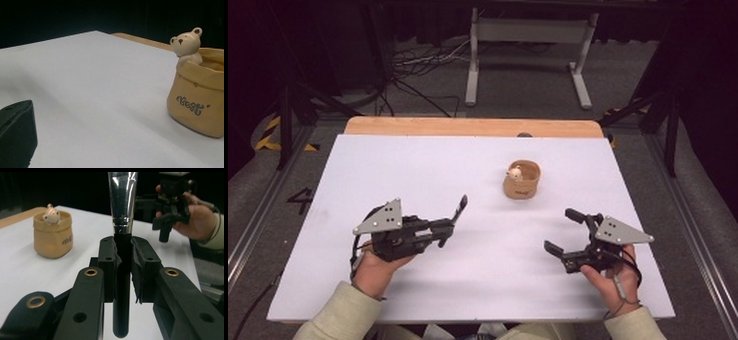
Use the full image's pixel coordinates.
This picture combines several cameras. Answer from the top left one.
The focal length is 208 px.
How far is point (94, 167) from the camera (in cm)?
19.7
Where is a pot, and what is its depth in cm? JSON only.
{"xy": [211, 92], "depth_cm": 20.2}
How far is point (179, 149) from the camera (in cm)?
21.3
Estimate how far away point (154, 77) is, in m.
0.369
